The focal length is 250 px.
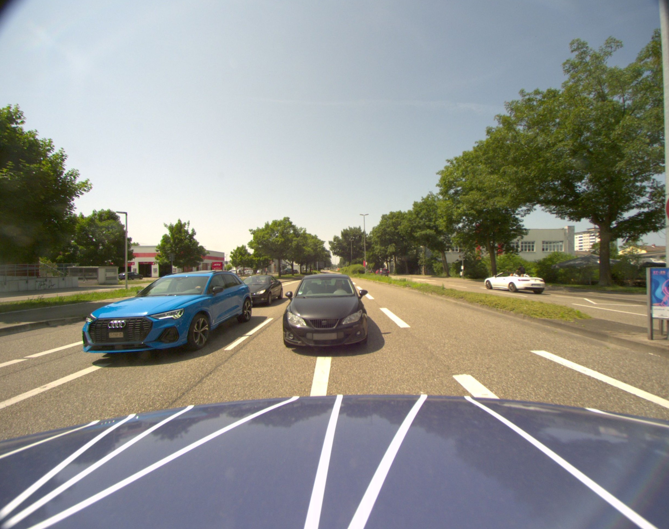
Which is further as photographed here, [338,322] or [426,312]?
[426,312]

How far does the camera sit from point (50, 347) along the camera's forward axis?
6.23 metres

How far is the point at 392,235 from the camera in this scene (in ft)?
194

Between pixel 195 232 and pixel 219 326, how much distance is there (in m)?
35.0

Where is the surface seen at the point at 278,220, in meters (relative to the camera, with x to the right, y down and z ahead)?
(-9.59, -7.51, 43.01)

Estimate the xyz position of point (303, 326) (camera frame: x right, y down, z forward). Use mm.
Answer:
(-554, 1098, 4391)

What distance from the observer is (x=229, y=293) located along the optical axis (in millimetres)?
6824

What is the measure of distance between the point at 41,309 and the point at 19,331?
16.4ft

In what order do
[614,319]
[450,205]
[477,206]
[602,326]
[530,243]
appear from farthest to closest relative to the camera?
[530,243] > [450,205] > [477,206] > [614,319] > [602,326]

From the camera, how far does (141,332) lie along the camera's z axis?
13.8 ft

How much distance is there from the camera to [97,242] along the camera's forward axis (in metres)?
29.9

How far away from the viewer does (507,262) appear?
43.1 metres

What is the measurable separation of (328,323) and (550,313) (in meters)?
6.24

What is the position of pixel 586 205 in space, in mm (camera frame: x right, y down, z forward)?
(16299, -3812, 15838)

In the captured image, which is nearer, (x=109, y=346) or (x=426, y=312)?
(x=109, y=346)

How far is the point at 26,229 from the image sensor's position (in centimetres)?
994

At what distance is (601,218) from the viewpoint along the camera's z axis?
16.3m

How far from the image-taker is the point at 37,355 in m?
5.60

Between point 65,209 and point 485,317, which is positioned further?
point 65,209

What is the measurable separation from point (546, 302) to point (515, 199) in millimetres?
10244

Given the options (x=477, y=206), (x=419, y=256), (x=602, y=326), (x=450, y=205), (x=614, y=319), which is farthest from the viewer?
(x=419, y=256)

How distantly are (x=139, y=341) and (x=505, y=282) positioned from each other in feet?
62.3

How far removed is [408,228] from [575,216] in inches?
926
